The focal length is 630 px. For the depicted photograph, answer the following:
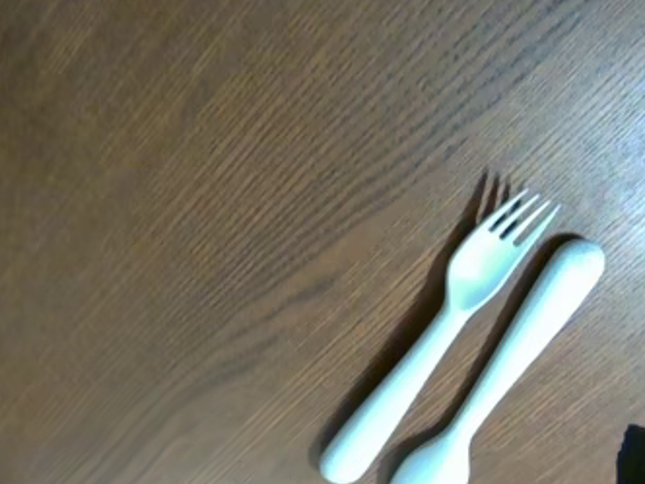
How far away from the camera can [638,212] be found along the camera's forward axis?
10.33 inches

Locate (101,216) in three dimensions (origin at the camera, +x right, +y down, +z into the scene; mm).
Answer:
(-89, -10, 249)

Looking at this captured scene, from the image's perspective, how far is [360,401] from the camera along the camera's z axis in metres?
0.29

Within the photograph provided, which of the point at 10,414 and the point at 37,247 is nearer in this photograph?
the point at 37,247

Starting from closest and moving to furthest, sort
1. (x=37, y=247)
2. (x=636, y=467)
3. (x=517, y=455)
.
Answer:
(x=636, y=467) < (x=37, y=247) < (x=517, y=455)

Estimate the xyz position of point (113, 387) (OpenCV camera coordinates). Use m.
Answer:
(-0.094, 0.066, 0.278)

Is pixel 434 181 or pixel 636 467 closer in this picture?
pixel 636 467

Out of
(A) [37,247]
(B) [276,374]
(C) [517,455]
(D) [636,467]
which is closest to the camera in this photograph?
(D) [636,467]

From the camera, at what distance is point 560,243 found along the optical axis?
10.43 inches

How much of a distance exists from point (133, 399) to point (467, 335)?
0.497ft

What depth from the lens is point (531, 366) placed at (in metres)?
0.29

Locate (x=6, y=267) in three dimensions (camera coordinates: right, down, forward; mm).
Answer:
(-132, 11, 255)

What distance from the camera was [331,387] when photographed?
0.933 feet

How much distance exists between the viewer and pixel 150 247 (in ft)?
0.84

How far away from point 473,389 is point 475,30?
15.5cm

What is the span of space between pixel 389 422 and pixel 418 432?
0.066 ft

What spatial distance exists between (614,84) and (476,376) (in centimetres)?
13.3

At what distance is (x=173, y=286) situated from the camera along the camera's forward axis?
26.2cm

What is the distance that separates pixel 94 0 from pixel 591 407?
0.891 feet

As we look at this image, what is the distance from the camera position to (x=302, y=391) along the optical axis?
285 millimetres

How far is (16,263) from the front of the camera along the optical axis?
0.25 meters

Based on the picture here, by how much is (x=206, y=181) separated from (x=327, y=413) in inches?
4.73
